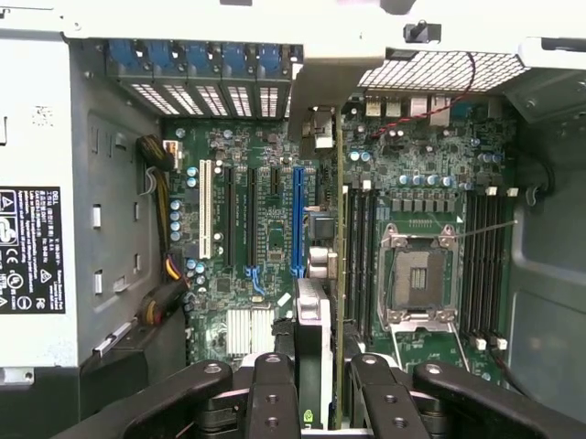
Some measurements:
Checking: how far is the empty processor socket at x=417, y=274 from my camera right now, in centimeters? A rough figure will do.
Around 34cm.
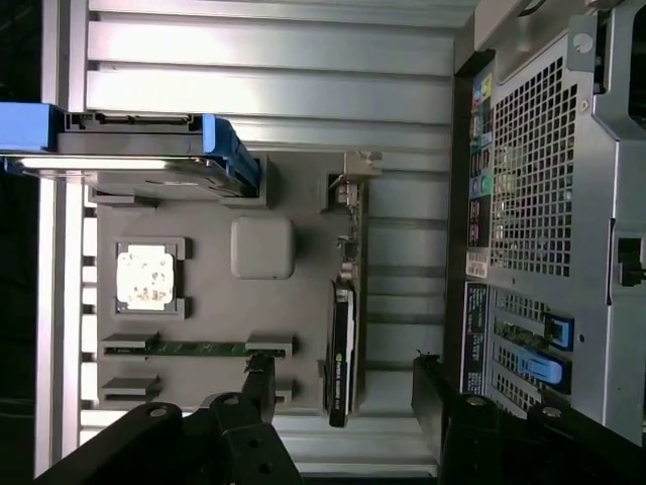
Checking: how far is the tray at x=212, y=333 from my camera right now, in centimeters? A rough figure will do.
Around 32cm.
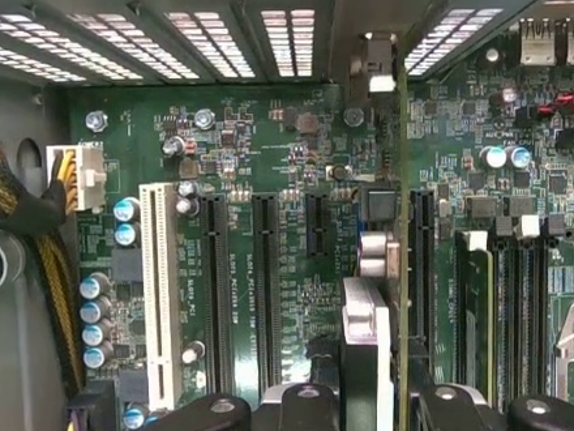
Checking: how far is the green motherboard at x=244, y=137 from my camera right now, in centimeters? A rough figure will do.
Around 20cm.
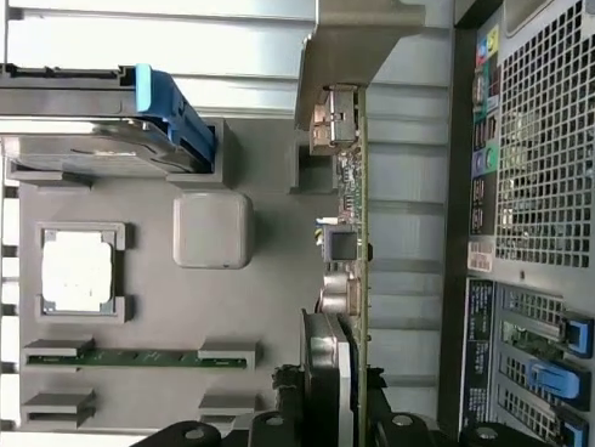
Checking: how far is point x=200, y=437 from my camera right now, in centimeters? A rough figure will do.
Around 10cm.
